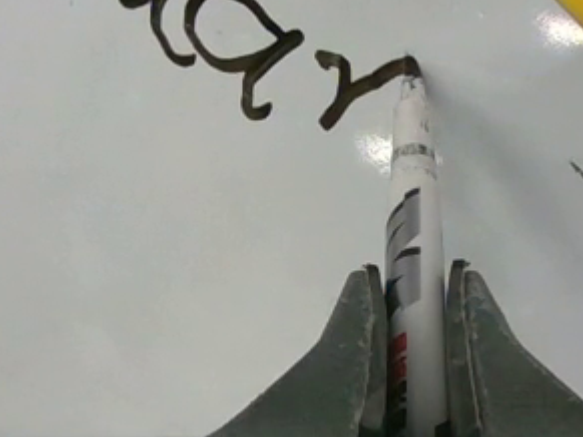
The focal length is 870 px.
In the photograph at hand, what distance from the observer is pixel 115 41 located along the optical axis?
21.9 cm

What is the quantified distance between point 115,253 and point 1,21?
68mm

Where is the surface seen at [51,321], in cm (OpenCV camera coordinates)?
(-7.1, 3.1, 27.9)

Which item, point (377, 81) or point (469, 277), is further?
point (377, 81)

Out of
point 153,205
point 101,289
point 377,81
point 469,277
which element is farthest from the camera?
point 101,289

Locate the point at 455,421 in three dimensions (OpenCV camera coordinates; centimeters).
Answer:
(1.6, 2.0, 8.5)

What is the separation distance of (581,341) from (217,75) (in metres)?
0.104

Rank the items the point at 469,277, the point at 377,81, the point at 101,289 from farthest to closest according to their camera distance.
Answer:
the point at 101,289 > the point at 377,81 > the point at 469,277

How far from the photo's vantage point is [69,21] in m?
0.223

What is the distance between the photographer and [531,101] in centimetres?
17.0

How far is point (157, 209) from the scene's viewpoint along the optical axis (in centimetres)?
23.7

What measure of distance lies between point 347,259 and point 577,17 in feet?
0.274

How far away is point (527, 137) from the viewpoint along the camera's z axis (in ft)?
0.570

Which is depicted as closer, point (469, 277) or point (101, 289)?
point (469, 277)

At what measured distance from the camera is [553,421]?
0.262 ft

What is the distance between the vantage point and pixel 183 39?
208mm

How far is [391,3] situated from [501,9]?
0.024 m

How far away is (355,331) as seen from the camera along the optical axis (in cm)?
10.9

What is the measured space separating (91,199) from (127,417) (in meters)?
0.075

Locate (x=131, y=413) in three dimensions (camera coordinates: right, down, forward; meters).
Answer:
(-0.048, 0.060, 0.280)

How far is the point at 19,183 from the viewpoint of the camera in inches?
10.18

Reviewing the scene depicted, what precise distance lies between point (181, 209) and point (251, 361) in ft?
0.153
